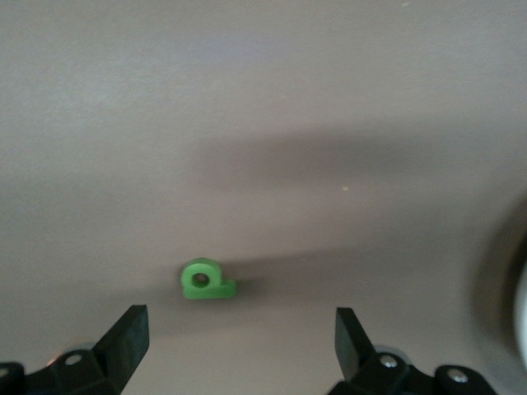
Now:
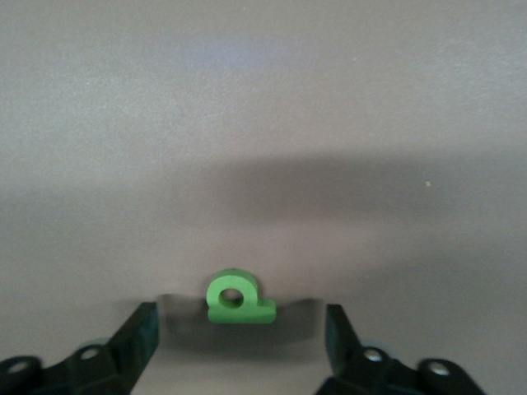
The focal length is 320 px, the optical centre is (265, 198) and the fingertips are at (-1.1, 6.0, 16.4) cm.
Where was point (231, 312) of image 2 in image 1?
[200, 291]
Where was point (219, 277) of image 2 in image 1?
[191, 265]
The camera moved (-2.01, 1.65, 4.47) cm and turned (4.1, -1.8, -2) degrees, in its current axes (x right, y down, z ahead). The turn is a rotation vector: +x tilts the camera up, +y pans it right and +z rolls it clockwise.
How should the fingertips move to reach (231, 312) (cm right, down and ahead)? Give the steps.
Match in image 1: (200, 291)
Lens distortion: small
Corrected for the turn = (200, 291) rotated by (-4.1, 1.8, 2) degrees = (205, 314)
Parallax in x = 205 − 231 = -26 px
Pixels from centre = 205 − 265 = -60 px
Depth = (focal length × move right − pixels from centre × move ahead) ÷ parallax = (320 × (-2.01) − (-60) × 4.47) ÷ (-26) = (-643.2 − (-268.2)) ÷ (-26) = -375 ÷ (-26) = 14.4 cm
Right of the camera = (x − centre x) × depth ÷ focal length = (231 − 265) × 14.4 ÷ 320 = -1.5 cm
Down from the camera = (y − centre y) × depth ÷ focal length = (312 − 198) × 14.4 ÷ 320 = 5.1 cm
From the fingertips = (right, down, depth) − fingertips = (-1.5, 5.1, 14.4) − (-1.1, 6.0, 16.4) = (-0.4, -0.9, -2.0) cm
If I closed now, would that point be between the fingertips? maybe
